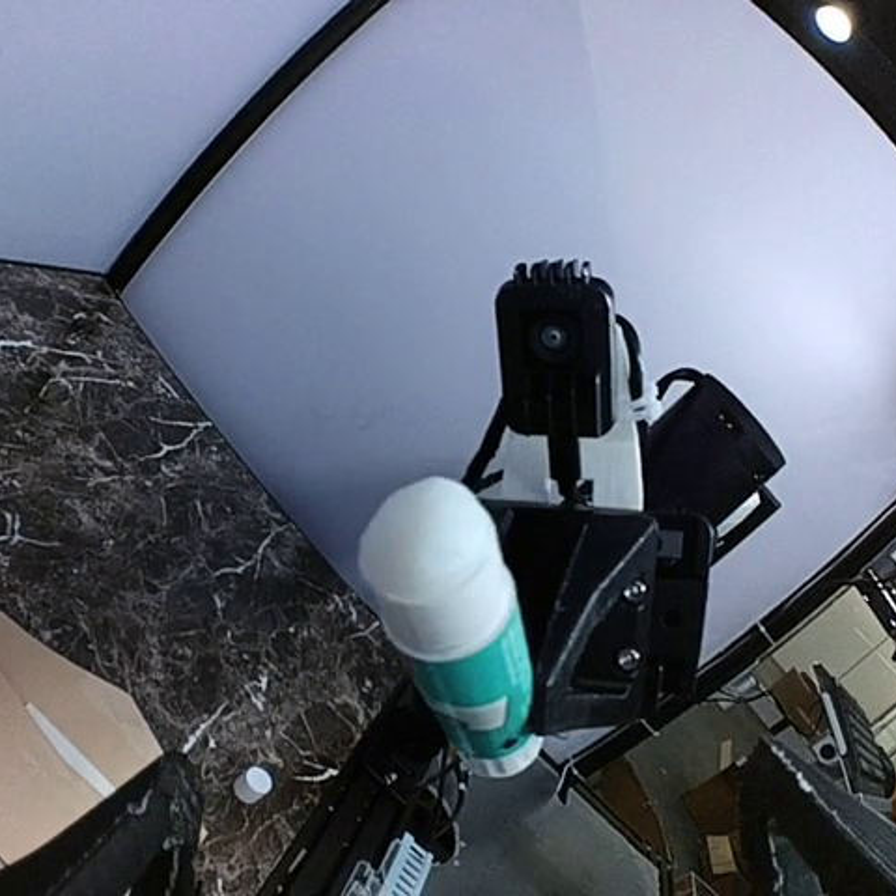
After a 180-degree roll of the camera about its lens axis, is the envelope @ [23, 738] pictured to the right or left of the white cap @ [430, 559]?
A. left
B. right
B. right
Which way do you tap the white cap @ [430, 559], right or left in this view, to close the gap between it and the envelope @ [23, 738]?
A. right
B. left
B. left
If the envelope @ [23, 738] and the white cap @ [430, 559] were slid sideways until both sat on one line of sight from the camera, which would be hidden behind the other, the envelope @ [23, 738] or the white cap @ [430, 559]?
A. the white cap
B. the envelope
B. the envelope
